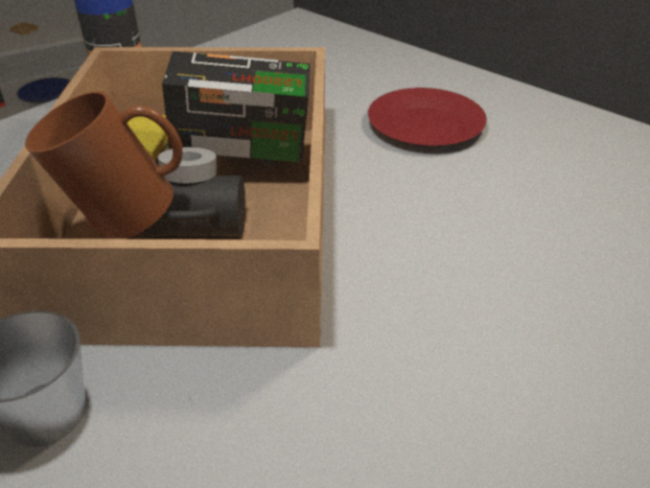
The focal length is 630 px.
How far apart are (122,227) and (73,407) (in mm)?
175

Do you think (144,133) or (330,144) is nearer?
(144,133)

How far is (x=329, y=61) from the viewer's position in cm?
106.2

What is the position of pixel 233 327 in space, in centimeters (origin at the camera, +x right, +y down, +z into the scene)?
(-8.3, 7.5, 57.0)

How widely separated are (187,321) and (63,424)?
12.9 centimetres

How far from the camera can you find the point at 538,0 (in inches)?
36.08

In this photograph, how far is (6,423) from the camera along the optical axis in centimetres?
47.4

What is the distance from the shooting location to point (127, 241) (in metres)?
0.517

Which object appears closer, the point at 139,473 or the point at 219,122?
the point at 139,473

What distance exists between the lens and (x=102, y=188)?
1.859 feet

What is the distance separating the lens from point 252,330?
572 mm

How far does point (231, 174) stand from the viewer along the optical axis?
2.624 ft

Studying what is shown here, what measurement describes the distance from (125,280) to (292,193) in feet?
0.930

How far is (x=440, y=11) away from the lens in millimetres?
1038

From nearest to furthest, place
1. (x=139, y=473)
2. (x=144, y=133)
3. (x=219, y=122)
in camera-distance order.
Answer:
(x=139, y=473) → (x=219, y=122) → (x=144, y=133)

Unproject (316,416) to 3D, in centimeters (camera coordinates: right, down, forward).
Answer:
(-0.7, 14.4, 52.9)

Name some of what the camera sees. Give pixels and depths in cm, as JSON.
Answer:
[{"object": "plate", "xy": [427, 116], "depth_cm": 90.9}, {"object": "box", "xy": [238, 104], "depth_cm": 68.8}, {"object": "mug", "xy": [105, 163], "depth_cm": 55.7}, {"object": "cup", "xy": [23, 368], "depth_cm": 53.3}]

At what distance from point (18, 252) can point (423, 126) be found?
56.6 centimetres
